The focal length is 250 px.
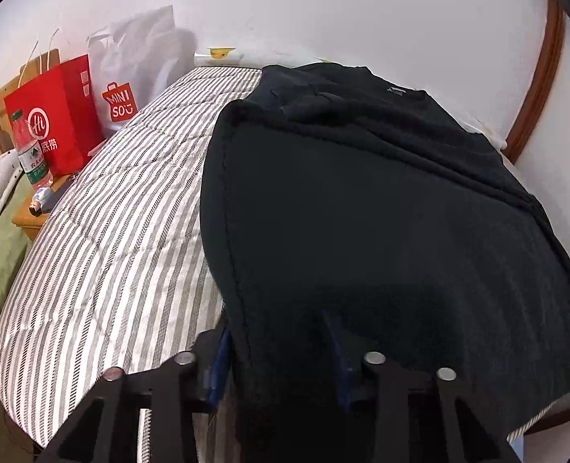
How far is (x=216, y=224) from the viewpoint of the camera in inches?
5.61

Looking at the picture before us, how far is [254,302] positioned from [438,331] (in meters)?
0.115

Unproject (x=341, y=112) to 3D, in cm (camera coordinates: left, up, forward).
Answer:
(-6.1, 12.9, 24.2)

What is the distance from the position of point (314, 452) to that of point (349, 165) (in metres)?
0.211

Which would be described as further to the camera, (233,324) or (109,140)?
(109,140)

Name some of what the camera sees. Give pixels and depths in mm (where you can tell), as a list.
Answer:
- black sweatshirt (363,209): 177 mm
- white shopping bag (129,73): 348 mm
- bedside table (36,213)
- red paper bag (56,121)
- striped mattress (121,230): 143 mm
- water bottle (30,149)

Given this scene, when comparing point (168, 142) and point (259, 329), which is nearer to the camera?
point (259, 329)

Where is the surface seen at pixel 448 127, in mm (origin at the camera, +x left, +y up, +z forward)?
(-229, 150, 270)

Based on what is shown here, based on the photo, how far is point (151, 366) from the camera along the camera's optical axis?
95 mm

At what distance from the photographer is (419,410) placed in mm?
59

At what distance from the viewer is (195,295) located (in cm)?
12.5

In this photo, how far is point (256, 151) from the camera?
0.660 feet

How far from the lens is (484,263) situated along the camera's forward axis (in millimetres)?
166

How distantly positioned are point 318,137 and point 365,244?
128mm

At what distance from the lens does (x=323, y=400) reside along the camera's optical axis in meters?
0.094

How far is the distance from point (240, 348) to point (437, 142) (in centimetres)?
32.1

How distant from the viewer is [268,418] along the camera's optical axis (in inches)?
3.34
